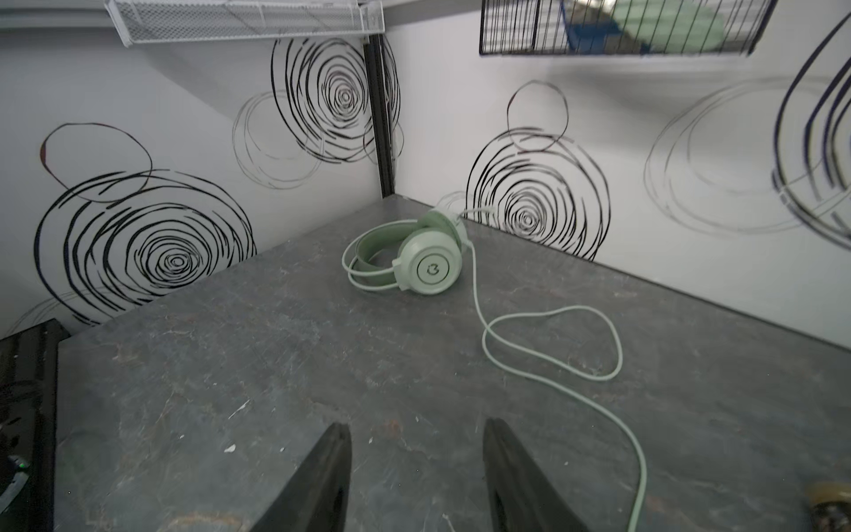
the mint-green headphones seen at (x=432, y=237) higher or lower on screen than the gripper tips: higher
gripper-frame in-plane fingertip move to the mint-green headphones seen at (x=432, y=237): right: 30 millimetres, down: 80 millimetres
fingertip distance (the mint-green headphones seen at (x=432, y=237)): 364 millimetres
